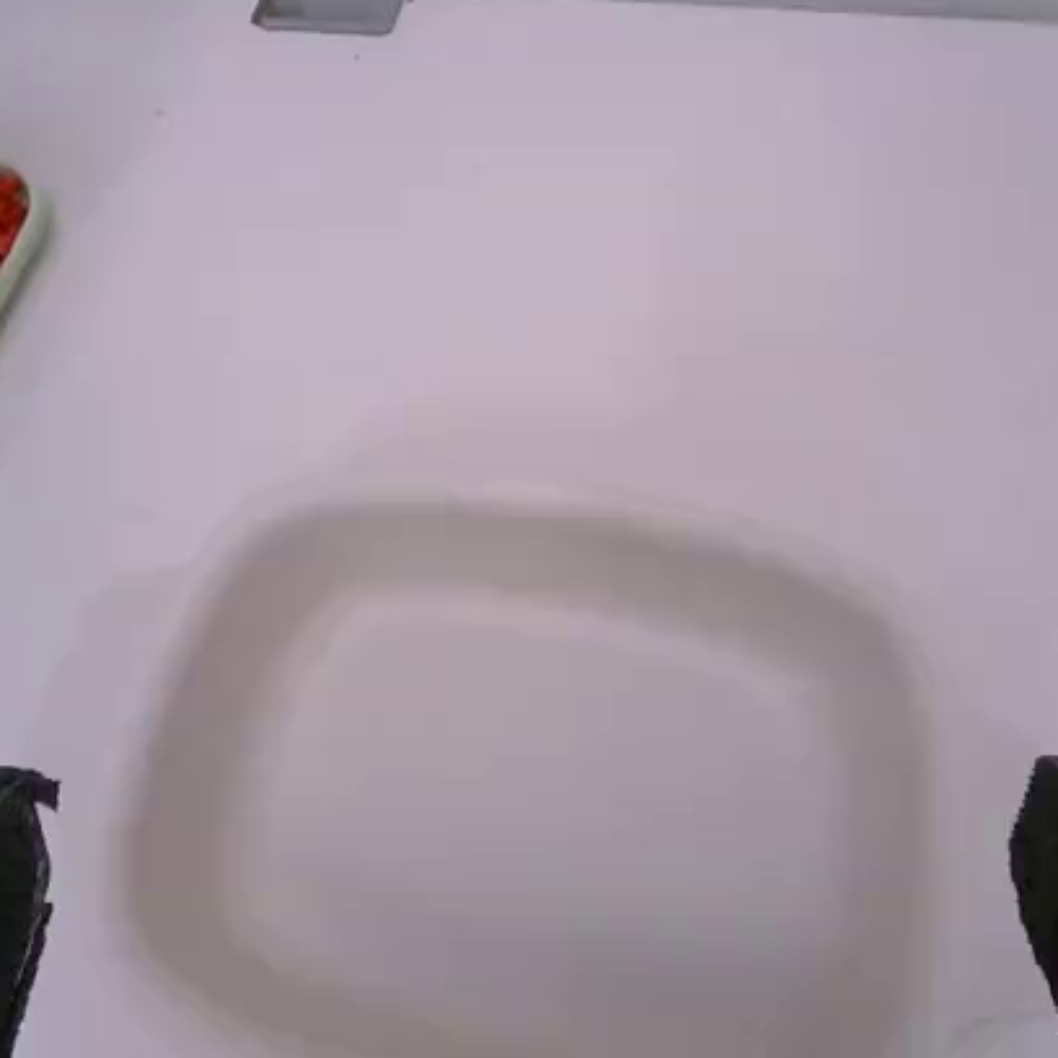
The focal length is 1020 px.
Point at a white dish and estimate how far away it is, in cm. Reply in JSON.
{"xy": [477, 529], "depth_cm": 27.8}
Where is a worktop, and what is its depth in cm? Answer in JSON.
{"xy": [787, 153], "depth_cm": 38.4}
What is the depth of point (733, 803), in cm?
26.0
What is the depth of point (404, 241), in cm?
37.2
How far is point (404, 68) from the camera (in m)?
0.423
